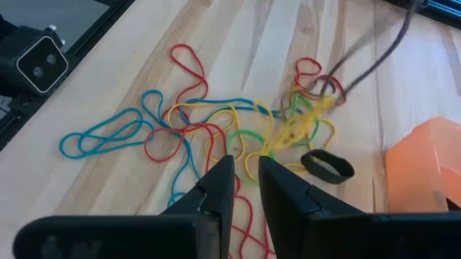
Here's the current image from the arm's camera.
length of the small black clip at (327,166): 5 cm
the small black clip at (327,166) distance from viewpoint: 25 cm
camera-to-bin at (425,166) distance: 22 cm
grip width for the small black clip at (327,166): 3 cm
